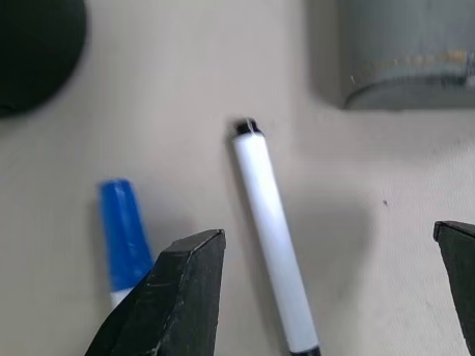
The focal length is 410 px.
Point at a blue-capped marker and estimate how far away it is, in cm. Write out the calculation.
Location: (123, 235)
Opposite edges: (105, 244), (146, 239)
Apparent span = sqrt((146 - 105)^2 + (244 - 239)^2) = 41 px
Actual span: about 1.1 cm
Distance from the camera = focal length * actual span / apparent span = 410 * 1.1 / 41 = 11.0 cm
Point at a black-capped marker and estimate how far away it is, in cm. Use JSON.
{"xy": [273, 237], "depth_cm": 12.4}
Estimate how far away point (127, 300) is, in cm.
6.9
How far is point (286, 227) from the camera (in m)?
0.128
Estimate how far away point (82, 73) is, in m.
0.134
